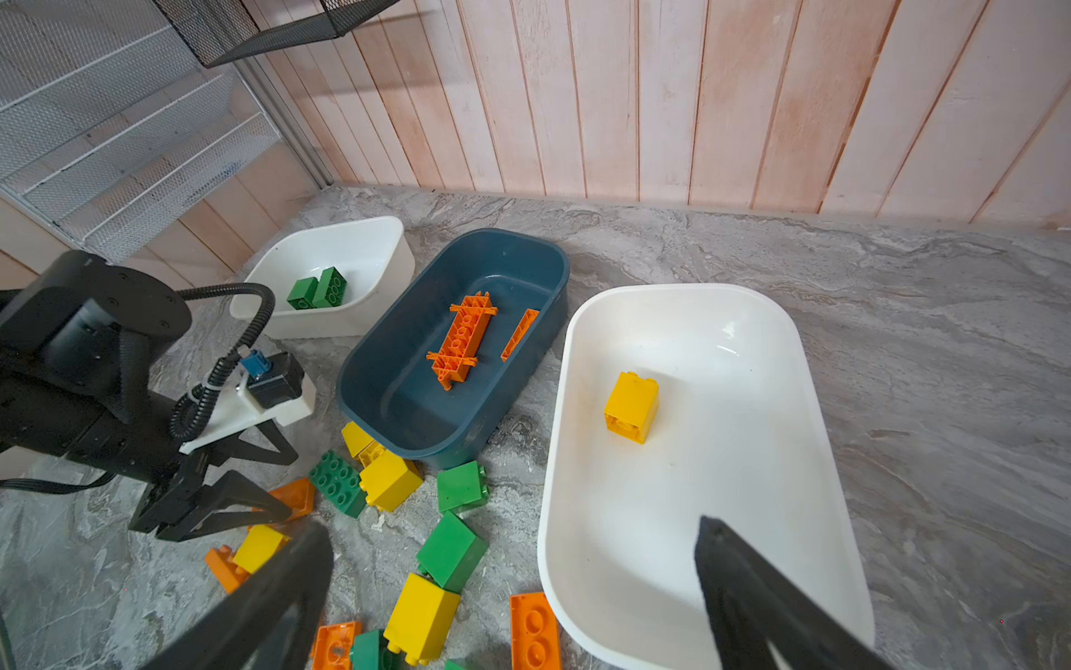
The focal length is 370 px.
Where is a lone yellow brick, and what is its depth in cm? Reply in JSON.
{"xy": [632, 406], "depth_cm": 29.8}
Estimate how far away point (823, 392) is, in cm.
29.7
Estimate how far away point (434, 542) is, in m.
0.285
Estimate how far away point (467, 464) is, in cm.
33.0
